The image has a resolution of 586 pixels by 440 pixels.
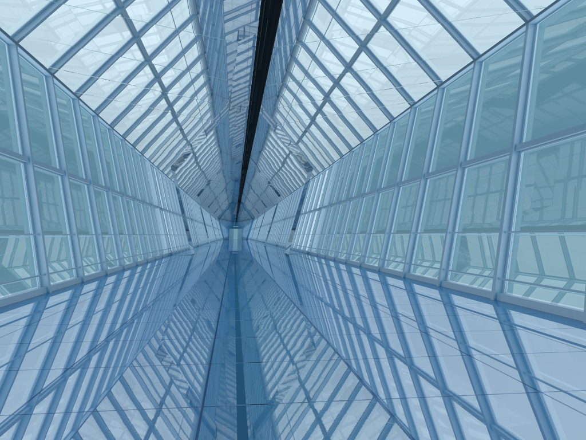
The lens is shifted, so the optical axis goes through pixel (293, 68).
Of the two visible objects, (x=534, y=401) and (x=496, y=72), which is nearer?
(x=534, y=401)

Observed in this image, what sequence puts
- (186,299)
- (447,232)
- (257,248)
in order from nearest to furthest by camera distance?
(186,299) → (447,232) → (257,248)

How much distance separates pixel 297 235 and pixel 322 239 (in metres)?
2.65

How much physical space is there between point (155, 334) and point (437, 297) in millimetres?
4537

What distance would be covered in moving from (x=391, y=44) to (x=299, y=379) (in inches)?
231

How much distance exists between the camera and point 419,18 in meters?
7.29

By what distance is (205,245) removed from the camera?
137ft

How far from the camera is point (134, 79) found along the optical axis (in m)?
10.3

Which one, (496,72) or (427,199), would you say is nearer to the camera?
(427,199)

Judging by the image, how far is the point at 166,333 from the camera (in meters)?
4.72

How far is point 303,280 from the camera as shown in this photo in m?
10.2

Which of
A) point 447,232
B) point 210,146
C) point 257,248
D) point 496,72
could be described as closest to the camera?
point 447,232

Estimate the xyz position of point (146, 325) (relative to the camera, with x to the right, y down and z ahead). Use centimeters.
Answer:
(-156, 274, 518)

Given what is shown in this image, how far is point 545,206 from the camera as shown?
120 ft

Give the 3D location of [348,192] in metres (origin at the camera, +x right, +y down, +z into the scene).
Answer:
(3.77, 8.41, 33.05)

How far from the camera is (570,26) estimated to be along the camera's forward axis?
46.3m

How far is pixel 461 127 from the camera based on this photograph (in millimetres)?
35836

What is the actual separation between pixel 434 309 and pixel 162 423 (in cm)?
461

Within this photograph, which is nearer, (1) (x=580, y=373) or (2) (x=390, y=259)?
(1) (x=580, y=373)

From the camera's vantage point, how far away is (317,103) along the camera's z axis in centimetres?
1149

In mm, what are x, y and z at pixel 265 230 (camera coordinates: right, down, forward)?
(-3483, 20275, 60802)

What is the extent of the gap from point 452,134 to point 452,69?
25711 millimetres

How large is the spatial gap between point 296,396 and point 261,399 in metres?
0.21
